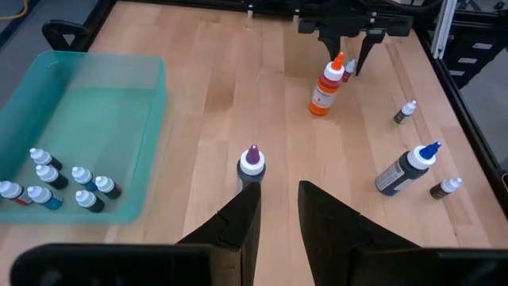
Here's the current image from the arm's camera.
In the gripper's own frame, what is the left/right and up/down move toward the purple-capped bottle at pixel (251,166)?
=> Left by 0.6 inches, then down by 2.5 inches
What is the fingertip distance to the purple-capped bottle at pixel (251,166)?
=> Around 6.8 inches
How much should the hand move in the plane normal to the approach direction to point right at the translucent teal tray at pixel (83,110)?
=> Left by 11.5 inches, then down by 1.3 inches
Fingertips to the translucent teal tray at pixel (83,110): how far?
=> Around 16.9 inches
